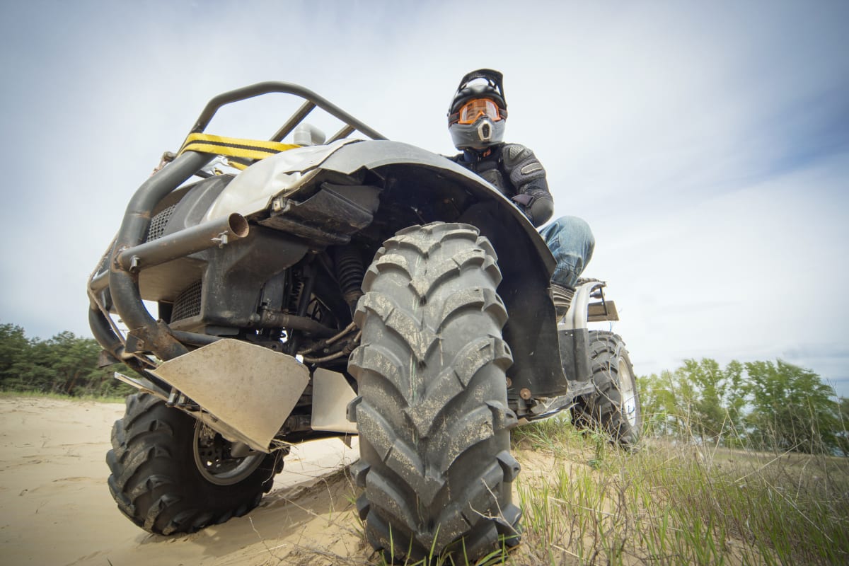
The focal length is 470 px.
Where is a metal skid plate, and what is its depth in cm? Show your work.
Location: (239, 385)
Edges: (163, 363), (296, 402)
Size in pixels = √((296 − 163)² + (402 − 363)²) = 139 px
Actual size ≈ 27.8 cm
Depth = focal length × actual size / size in pixels = 470 × 27.8 / 139 = 94.0 cm
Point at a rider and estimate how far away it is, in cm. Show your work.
Location: (516, 175)
Edges: (460, 81), (574, 293)
Size in pixels = √((574 − 460)² + (293 − 81)²) = 241 px
Actual size ≈ 89.6 cm
Depth = focal length × actual size / size in pixels = 470 × 89.6 / 241 = 174.7 cm
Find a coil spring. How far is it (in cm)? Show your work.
Location: (349, 272)
Edges: (347, 247), (354, 299)
Size in pixels = √((354 − 347)² + (299 − 247)²) = 52 px
Actual size ≈ 13.5 cm
Depth = focal length × actual size / size in pixels = 470 × 13.5 / 52 = 122.0 cm
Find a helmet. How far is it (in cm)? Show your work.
Location: (478, 110)
Edges: (470, 148), (487, 68)
Size in pixels = √((487 − 470)² + (148 − 68)²) = 82 px
Actual size ≈ 32.0 cm
Depth = focal length × actual size / size in pixels = 470 × 32.0 / 82 = 183.4 cm
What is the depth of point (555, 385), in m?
1.140
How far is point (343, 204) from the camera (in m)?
0.938
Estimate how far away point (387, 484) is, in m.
0.709
